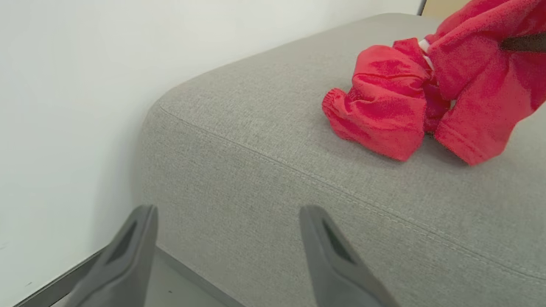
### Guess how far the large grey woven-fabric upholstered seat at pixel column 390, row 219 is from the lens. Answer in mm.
333 millimeters.

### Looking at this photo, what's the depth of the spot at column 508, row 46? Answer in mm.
321 millimeters.

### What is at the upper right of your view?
A bunched-up red cloth item

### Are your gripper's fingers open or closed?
They are open, with a wide gap between them.

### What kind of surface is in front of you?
A grey fabric upholstered seat

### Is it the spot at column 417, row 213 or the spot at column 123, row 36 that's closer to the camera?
The spot at column 417, row 213.

